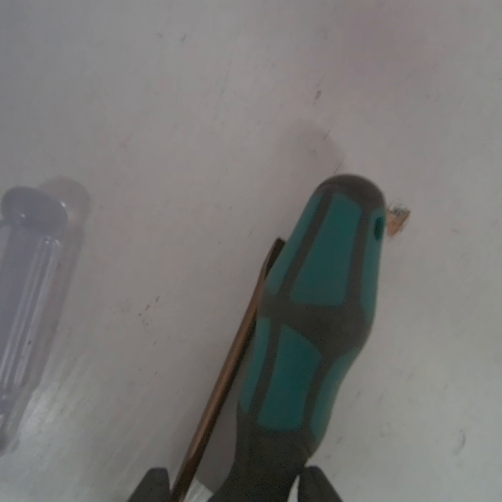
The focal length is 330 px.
Let me know the depth of the bronze shaft near (x=228, y=359). (Unit: inches) A rough figure will do.
4 in.
Given the wrist camera frame, should the end effector be moved up or down to point directly at the bronze shaft near (x=228, y=359)?
Up.
